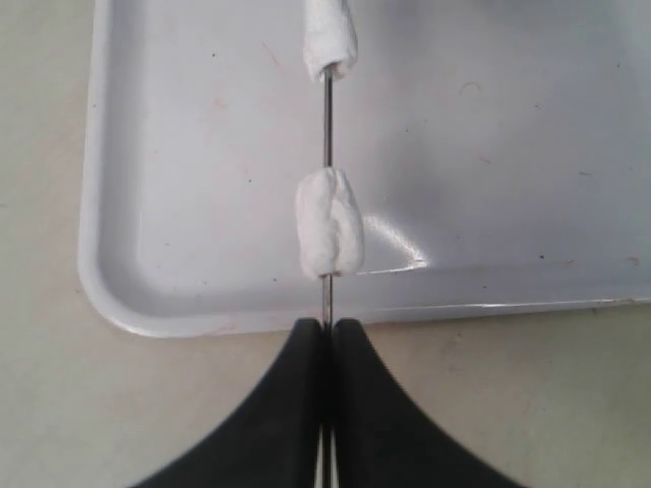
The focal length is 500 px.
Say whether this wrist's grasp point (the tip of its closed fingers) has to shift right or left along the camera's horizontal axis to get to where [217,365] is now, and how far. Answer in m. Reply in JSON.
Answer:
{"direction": "left", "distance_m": 0.039}

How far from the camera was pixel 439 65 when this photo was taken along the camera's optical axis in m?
0.222

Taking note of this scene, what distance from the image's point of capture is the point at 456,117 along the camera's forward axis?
8.46 inches

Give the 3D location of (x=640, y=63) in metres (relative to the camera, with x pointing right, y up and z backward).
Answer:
(0.146, 0.073, -0.234)

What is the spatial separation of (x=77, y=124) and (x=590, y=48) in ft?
0.744

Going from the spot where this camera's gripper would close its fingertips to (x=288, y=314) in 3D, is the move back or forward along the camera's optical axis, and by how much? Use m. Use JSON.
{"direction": "forward", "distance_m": 0.054}

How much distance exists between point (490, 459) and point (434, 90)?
0.478 ft

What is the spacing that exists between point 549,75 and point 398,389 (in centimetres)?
19.2

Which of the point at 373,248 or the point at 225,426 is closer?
the point at 225,426

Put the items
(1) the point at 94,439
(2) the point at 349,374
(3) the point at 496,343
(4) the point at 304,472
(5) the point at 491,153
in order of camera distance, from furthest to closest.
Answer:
1. (5) the point at 491,153
2. (3) the point at 496,343
3. (1) the point at 94,439
4. (2) the point at 349,374
5. (4) the point at 304,472

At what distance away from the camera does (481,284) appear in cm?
19.1

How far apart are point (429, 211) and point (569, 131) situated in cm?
7.5

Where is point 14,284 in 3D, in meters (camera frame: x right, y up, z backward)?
(-0.107, -0.022, -0.176)

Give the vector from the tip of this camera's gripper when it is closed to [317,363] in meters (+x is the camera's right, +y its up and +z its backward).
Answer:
(-0.003, 0.005, 0.026)

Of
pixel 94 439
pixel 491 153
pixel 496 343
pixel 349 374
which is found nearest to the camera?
pixel 349 374

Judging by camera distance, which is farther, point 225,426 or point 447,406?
point 447,406

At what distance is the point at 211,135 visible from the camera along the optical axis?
0.199 metres

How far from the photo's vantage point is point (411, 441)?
0.228ft

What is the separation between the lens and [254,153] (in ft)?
0.652

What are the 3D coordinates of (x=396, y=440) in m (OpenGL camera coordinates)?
(0.010, -0.030, -0.070)

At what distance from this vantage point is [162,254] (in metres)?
0.182

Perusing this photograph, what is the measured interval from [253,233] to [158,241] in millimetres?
35

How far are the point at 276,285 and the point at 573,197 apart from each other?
128mm

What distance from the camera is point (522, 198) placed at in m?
0.206

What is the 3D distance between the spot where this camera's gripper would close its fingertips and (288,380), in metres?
0.034

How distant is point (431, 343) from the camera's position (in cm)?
18.6

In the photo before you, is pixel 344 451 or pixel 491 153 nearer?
pixel 344 451
